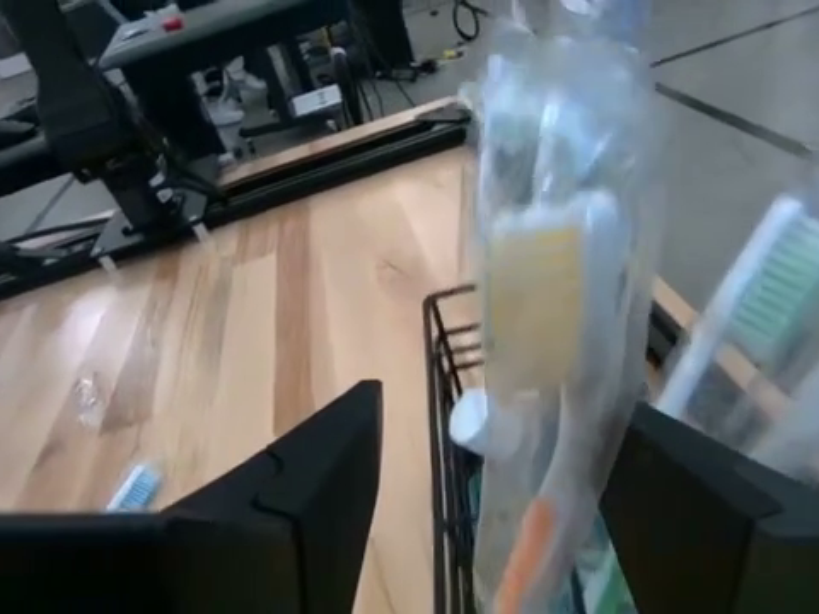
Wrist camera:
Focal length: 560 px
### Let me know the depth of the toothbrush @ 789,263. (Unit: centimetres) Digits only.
10.9

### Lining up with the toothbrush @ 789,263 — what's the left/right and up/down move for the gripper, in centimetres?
right by 6.0 and up by 2.6

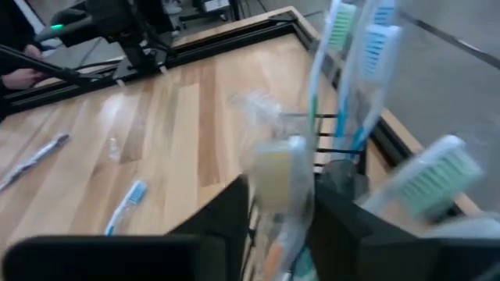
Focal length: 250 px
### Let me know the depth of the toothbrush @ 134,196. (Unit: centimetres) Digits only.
32.9

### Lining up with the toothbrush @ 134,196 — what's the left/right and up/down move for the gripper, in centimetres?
left by 16.1 and down by 12.7

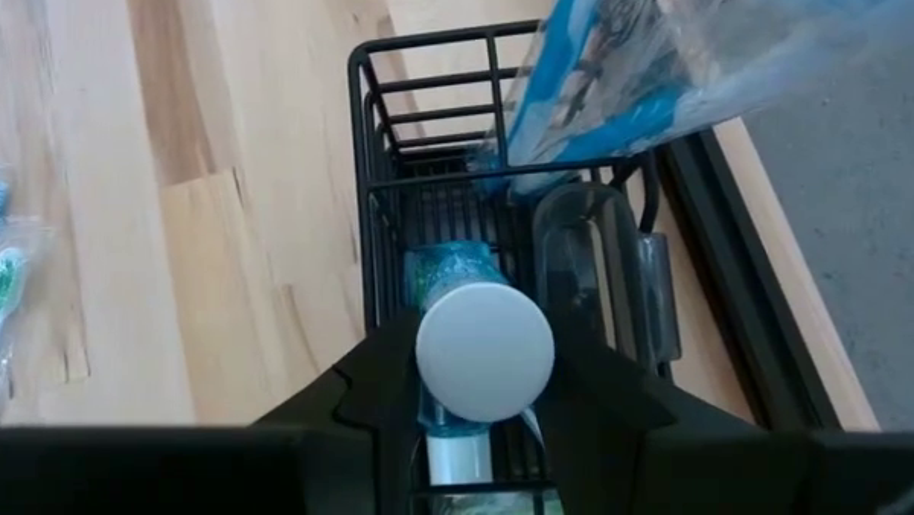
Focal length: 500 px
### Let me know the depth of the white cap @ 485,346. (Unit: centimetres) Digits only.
8.0

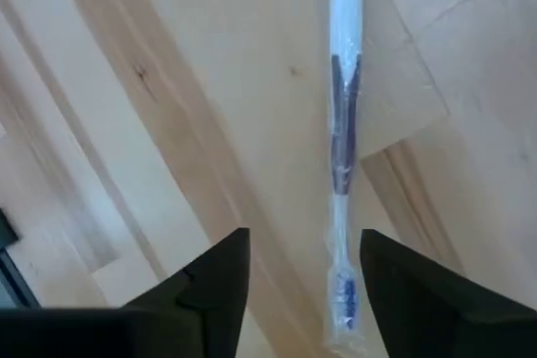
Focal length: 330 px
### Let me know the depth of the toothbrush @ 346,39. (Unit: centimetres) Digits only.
14.0

